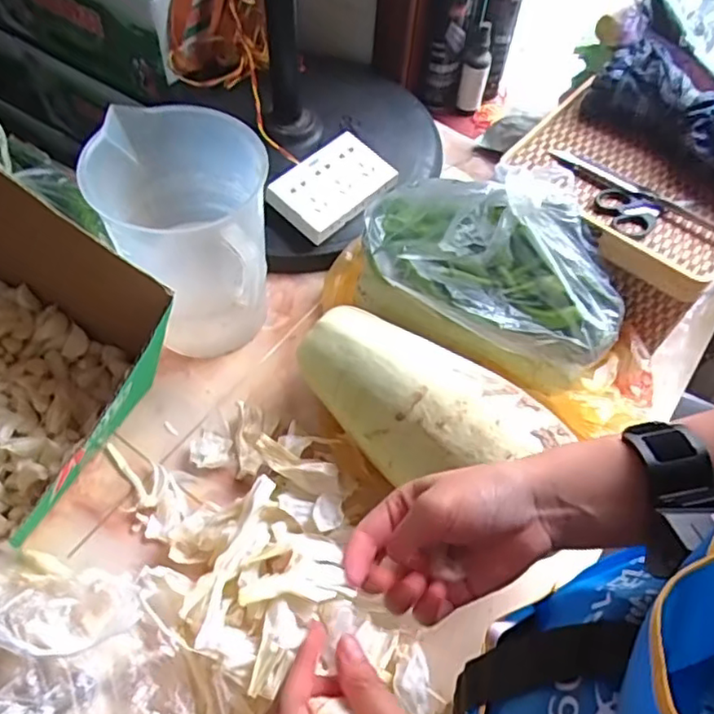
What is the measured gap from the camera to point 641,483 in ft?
1.099

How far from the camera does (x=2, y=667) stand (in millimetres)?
426

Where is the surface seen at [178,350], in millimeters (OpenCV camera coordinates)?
(-198, -7, 692)

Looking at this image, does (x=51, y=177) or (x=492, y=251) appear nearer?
(x=492, y=251)

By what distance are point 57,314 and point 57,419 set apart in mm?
113

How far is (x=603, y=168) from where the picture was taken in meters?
0.663

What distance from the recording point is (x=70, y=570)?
0.531 meters

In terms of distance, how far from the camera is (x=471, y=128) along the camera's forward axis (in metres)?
0.958

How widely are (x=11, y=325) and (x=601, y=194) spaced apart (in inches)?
23.67

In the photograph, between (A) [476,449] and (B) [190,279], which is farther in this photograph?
(B) [190,279]

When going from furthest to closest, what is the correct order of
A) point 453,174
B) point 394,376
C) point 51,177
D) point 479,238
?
point 453,174 → point 51,177 → point 479,238 → point 394,376

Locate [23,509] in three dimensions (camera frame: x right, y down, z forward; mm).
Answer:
(-300, 137, 563)

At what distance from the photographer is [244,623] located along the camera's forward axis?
0.516 m

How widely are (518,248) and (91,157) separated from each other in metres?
0.401

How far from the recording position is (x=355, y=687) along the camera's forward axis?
0.286 metres

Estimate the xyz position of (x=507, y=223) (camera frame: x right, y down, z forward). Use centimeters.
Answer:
(14.3, -12.7, 59.5)

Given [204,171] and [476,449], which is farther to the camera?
[204,171]

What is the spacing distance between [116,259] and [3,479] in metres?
0.236

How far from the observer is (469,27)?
89.6 centimetres

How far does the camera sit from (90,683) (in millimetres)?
442

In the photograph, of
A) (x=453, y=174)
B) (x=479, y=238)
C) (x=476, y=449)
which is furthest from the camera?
(x=453, y=174)

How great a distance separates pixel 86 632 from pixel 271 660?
0.464 ft

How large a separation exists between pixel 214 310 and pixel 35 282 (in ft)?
0.563
